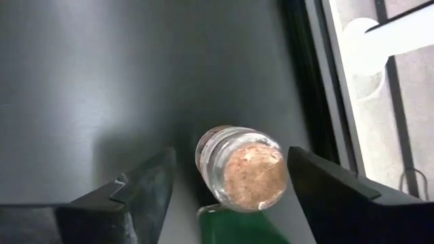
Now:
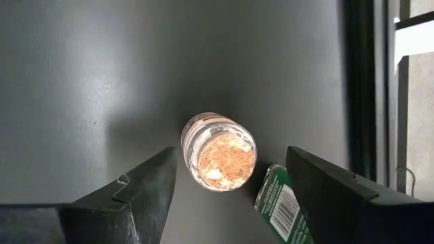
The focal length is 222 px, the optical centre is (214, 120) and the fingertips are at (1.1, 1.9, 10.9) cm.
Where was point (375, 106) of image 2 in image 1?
[332, 126]
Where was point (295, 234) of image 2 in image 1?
out of view
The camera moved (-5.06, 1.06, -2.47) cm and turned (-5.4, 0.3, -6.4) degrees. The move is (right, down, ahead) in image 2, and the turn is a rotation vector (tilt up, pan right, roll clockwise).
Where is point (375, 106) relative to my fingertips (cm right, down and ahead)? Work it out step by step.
In image 1: (332, 126)
Lens distortion: small
Corrected for the turn = (332, 126) rotated by (5.4, -0.3, 6.4) degrees = (330, 118)
Parallax in x = 330 - 375 = -45 px
Pixels from centre = 330 - 214 = 116 px
Depth = (focal length · move right - pixels from centre · move ahead) / parallax = (222 · (-5.06) - 116 · (-2.47)) / (-45) = (-1123.32 - (-286.52)) / (-45) = -836.8 / (-45) = 18.6 cm
Right of the camera ≈ 13.7 cm
Down from the camera ≈ -1.2 cm
Offset = (right, down, depth) - fingertips = (13.7, -1.2, 18.6) - (1.1, 1.9, 10.9) = (12.6, -3.1, 7.7) cm
If I closed now, would that point be between the fingertips? no
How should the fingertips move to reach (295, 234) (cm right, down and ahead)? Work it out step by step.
In image 1: out of view, so can't triangulate
Depth ≈ 13.2 cm
Right of the camera = (x - centre x) · depth / focal length = (295 - 214) · 13.2 / 222 = 4.8 cm
Down from the camera = (y - centre y) · depth / focal length = (234 - 120) · 13.2 / 222 = 6.8 cm
Offset = (right, down, depth) - fingertips = (4.8, 6.8, 13.2) - (1.1, 1.9, 10.9) = (3.7, 4.9, 2.3) cm
If I closed now, would that point be between the fingertips? no
